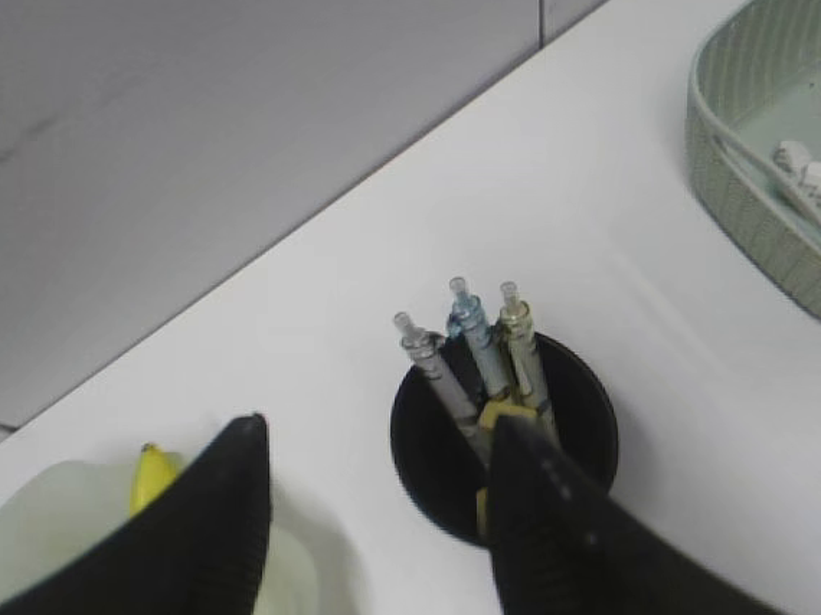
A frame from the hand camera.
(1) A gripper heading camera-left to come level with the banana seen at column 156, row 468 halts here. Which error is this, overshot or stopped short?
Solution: stopped short
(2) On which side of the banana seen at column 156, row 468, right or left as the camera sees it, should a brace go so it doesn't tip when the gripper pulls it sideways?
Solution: right
